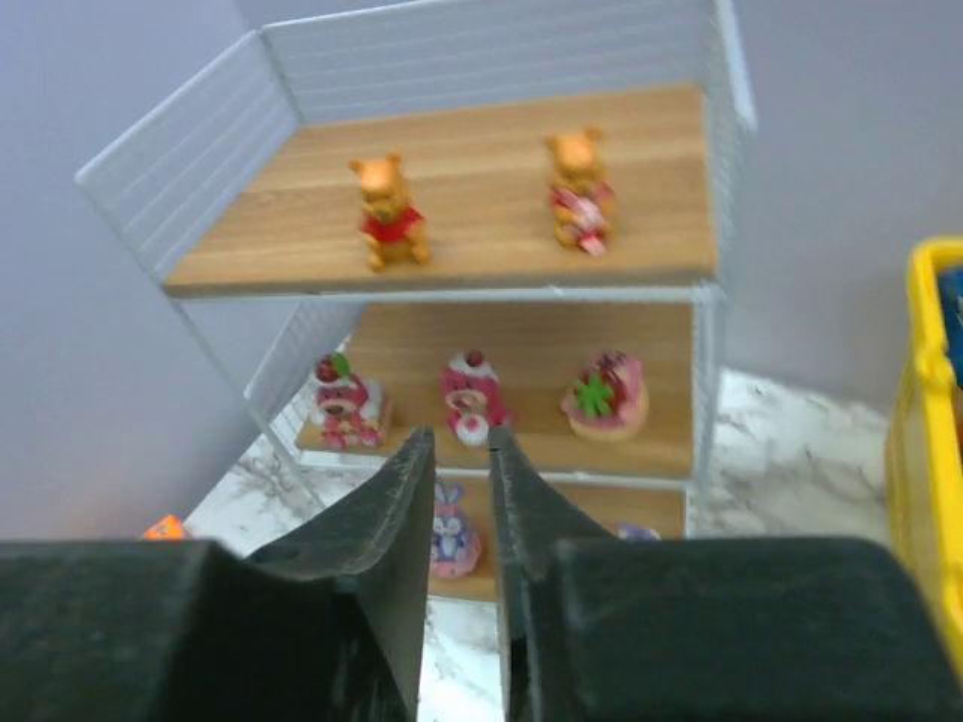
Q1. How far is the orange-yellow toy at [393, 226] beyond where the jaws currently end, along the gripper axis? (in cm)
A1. About 15.0 cm

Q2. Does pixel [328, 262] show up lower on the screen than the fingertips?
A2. No

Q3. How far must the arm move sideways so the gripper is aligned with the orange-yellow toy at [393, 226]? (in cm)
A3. Left: 3.7 cm

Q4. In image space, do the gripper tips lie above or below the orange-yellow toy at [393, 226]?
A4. Below

